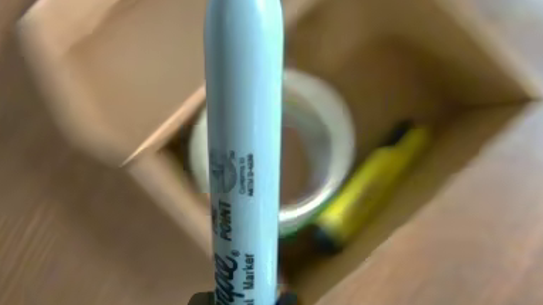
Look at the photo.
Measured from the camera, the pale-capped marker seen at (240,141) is 0.075 metres away.
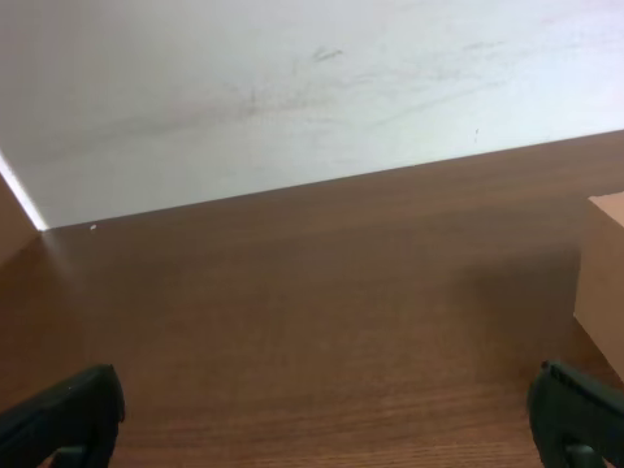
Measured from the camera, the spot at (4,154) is 0.637 metres away.
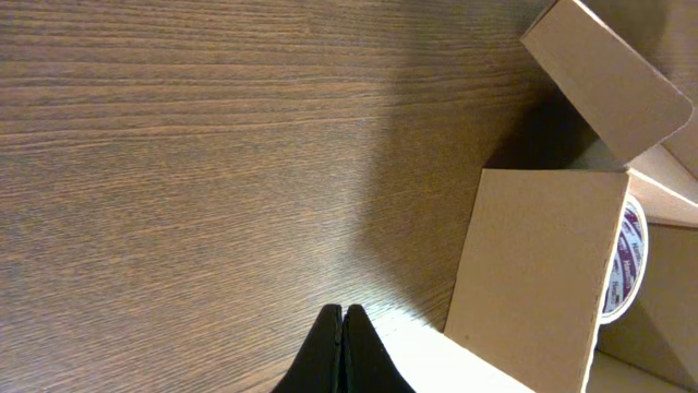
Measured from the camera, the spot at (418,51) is 0.242 metres away.
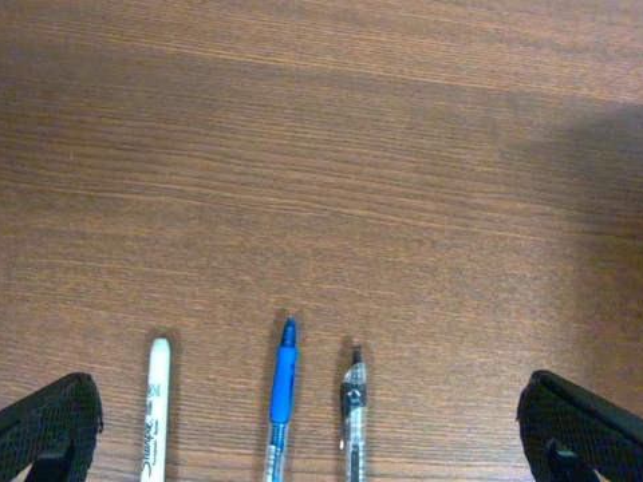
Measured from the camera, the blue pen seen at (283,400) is 0.237 metres away.
